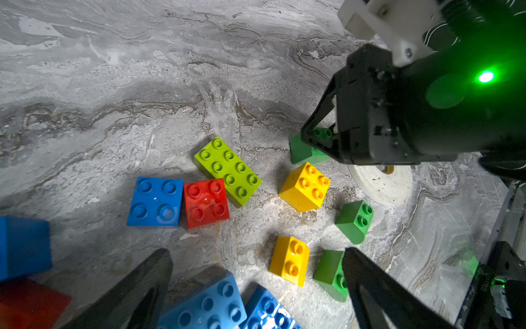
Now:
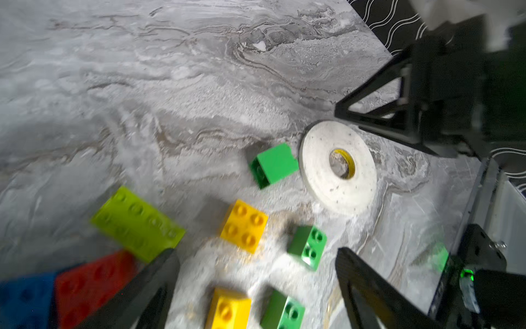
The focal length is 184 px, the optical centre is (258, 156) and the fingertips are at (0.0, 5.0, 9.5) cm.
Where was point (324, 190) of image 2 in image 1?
[368, 178]
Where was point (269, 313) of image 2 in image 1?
[321, 269]
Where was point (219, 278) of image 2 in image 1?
[280, 230]
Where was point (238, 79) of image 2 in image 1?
[297, 76]
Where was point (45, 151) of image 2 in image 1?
[159, 102]
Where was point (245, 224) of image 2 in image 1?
[314, 181]
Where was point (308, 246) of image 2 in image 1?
[359, 215]
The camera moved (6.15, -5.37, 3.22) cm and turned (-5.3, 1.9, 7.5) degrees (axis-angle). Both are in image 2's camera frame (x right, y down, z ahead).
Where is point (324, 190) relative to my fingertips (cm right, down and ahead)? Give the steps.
Same point in image 1: (368, 178)
Lens distortion: small
Without the rotation = (368, 178) rotated by (5.3, -1.9, -7.5) degrees = (360, 147)
Disparity in y = 147 − 190 = -43 px
Pixels from centre = 147 − 156 = -9 px
Depth = (focal length × move down − pixels from centre × move ahead) / disparity = (184 × (-5.37) − (-9) × 3.22) / (-43) = (-988.08 − (-28.98)) / (-43) = -959.1 / (-43) = 22.3 cm
Right of the camera ≈ 7.9 cm
Down from the camera ≈ 3.9 cm
From the fingertips = (right, down, depth) − fingertips = (7.9, 3.9, 22.3) − (0.0, 5.0, 9.5) = (7.9, -1.1, 12.8) cm
Would closing now pinch that exact spot? no
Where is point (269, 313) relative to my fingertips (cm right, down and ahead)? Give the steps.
Same point in image 1: (321, 269)
Lens distortion: small
Without the rotation = (321, 269) rotated by (5.3, -1.9, -7.5) degrees = (324, 238)
Disparity in y = 238 − 313 = -75 px
Pixels from centre = 238 − 156 = 82 px
Depth = (focal length × move down − pixels from centre × move ahead) / disparity = (184 × (-5.37) − 82 × 3.22) / (-75) = (-988.08 − 264.04) / (-75) = -1252.12 / (-75) = 16.7 cm
Right of the camera ≈ 1.0 cm
Down from the camera ≈ 13.4 cm
From the fingertips = (right, down, depth) − fingertips = (1.0, 13.4, 16.7) − (0.0, 5.0, 9.5) = (1.0, 8.4, 7.2) cm
Would closing now pinch that exact spot? no
